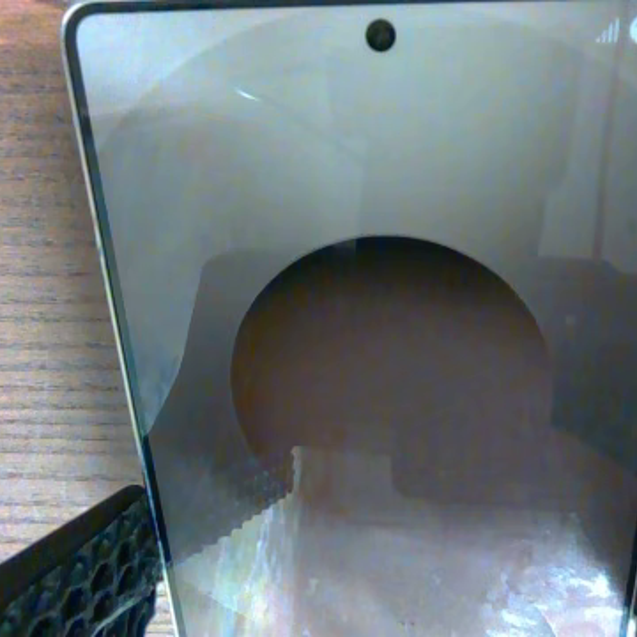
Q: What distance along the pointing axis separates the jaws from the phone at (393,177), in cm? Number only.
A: 0.9
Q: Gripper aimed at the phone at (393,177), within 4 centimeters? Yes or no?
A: no
